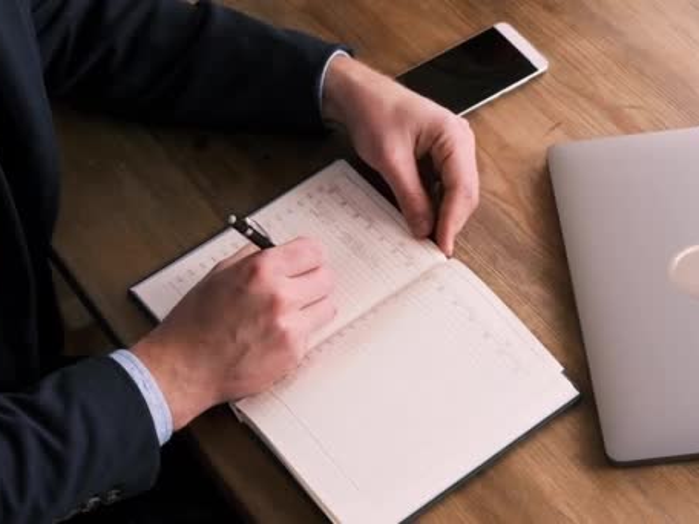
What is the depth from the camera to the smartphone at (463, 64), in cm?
188.9
